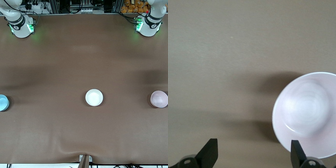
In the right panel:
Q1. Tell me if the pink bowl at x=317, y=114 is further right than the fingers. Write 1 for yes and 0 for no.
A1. 1

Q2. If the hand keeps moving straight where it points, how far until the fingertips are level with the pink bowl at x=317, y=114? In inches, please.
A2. approx. 2.8 inches

